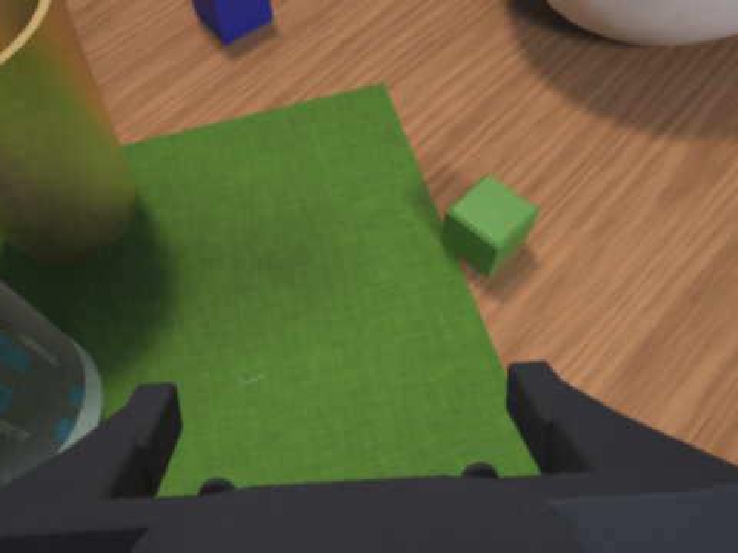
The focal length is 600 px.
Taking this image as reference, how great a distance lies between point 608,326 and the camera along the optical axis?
23.0 centimetres

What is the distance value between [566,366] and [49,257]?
0.678 ft

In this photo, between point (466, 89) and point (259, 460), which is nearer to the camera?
point (259, 460)

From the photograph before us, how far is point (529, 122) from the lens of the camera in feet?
0.91

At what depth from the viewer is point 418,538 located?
0.06m

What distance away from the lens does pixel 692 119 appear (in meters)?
0.28

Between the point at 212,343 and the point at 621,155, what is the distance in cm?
19.1

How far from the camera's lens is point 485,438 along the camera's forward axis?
210 millimetres

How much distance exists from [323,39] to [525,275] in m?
0.16

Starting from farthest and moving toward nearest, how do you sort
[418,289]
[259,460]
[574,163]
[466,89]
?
[466,89], [574,163], [418,289], [259,460]

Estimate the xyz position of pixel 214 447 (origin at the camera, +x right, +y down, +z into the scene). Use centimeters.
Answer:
(-5.5, 6.1, 20.8)

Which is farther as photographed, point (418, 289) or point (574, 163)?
point (574, 163)

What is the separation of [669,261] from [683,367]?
0.04m

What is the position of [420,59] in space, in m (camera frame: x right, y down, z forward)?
(0.025, -0.107, 0.295)

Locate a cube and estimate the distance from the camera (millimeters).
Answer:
[488, 225], 221 millimeters

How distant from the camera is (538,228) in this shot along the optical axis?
25.0 cm

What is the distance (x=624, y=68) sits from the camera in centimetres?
29.0

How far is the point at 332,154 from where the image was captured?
268mm
